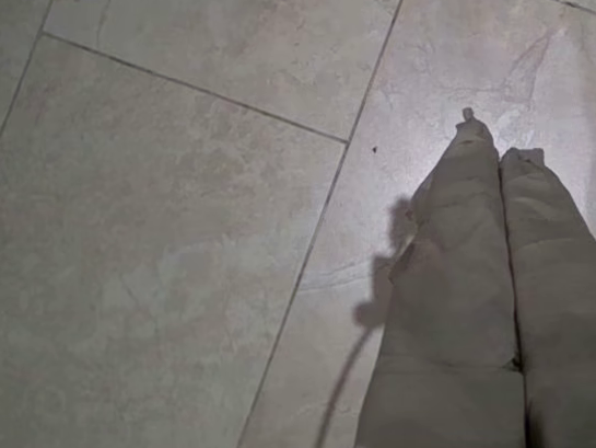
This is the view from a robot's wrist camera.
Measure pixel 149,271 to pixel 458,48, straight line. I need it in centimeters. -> 38 cm
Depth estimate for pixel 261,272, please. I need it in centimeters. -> 74 cm
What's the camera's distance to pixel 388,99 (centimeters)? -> 71 cm
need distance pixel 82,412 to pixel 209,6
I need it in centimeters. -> 43 cm
